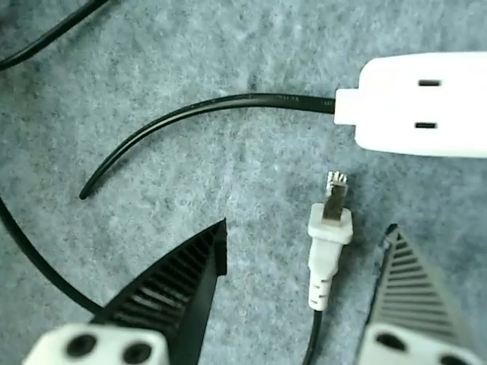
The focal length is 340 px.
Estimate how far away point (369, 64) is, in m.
0.104
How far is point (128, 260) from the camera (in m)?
0.166
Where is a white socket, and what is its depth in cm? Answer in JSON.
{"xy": [421, 103], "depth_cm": 9.9}
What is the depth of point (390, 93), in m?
0.101
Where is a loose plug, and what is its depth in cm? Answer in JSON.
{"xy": [329, 236], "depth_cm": 12.8}
